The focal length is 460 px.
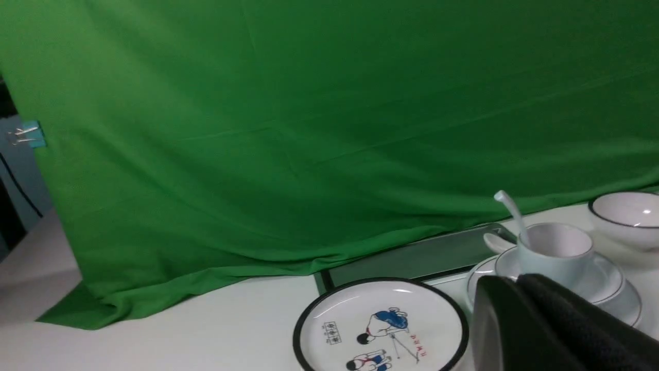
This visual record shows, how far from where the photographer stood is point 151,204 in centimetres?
63.6

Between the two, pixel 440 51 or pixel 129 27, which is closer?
pixel 129 27

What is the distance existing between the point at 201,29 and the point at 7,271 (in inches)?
22.93

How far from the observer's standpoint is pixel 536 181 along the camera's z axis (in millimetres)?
724

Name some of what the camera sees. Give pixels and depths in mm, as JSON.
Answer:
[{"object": "cup", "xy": [553, 253], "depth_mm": 511}, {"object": "spoon", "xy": [512, 208], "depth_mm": 481}]

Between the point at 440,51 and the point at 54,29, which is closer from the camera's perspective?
the point at 54,29

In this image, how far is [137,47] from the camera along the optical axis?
0.566 m

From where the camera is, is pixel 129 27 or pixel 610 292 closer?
pixel 610 292

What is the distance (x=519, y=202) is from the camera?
72.8cm

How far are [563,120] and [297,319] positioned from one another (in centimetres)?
48.0

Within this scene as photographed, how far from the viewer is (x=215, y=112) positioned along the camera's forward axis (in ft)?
1.988

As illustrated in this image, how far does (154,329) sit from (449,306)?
373 mm

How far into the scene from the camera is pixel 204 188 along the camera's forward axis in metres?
0.638

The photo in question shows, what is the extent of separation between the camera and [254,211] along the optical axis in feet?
2.161

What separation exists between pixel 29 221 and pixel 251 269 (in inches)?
32.31

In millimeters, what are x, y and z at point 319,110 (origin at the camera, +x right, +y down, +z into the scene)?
(-15, -109, 629)

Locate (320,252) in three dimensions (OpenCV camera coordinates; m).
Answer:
(-0.016, 0.090, 0.683)

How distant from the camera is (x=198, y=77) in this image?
1.927 feet
